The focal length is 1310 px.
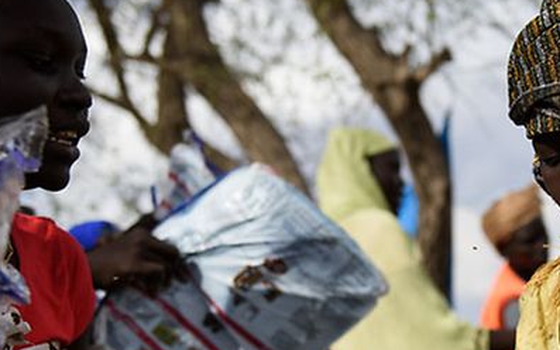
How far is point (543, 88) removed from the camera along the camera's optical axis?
2.26m

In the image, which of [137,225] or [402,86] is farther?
[402,86]

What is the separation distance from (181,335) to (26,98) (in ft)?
3.93

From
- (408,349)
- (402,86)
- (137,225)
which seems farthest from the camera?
(402,86)

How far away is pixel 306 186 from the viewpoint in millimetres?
8146

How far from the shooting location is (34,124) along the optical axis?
1.42 m

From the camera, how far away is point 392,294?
18.2 ft

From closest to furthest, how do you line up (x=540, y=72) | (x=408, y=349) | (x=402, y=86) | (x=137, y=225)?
(x=540, y=72)
(x=137, y=225)
(x=408, y=349)
(x=402, y=86)

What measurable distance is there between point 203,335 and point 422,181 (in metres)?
4.44

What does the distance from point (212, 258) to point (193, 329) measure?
0.17 m

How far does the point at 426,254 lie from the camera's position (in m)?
7.52

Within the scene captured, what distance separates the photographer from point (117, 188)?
941cm

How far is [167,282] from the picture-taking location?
316 centimetres

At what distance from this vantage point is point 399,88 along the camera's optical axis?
24.1 feet

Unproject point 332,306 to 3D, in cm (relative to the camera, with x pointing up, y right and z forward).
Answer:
(-33, 13, 329)

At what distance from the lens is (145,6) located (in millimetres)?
9036

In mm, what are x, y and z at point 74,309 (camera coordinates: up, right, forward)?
(-247, -373, 2435)

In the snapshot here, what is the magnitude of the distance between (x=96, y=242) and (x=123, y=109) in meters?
5.56

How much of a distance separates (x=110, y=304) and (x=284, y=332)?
0.42 metres

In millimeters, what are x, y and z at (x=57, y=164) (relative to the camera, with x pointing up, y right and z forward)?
(15, -359, 2189)

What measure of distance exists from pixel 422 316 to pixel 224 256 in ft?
8.36

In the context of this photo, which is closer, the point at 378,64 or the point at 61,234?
the point at 61,234
